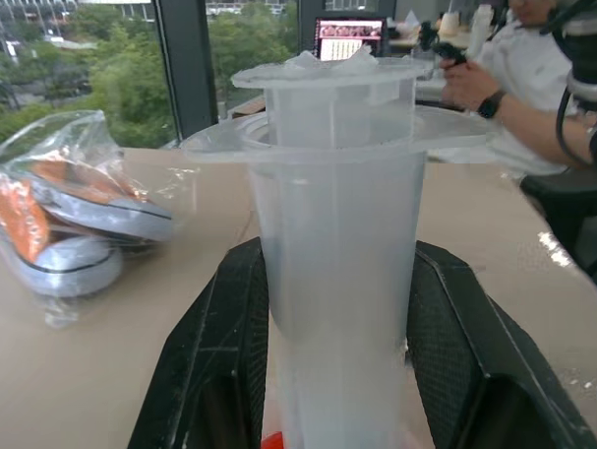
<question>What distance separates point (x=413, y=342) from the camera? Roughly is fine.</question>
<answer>87 millimetres</answer>
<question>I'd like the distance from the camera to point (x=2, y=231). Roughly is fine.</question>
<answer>396 millimetres</answer>
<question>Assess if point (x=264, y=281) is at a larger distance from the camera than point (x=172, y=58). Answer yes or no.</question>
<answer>no</answer>
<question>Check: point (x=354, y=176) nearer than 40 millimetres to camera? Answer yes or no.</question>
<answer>no</answer>
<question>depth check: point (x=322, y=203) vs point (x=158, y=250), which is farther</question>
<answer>point (x=158, y=250)</answer>
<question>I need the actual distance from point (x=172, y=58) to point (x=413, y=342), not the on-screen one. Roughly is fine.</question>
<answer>959 millimetres</answer>
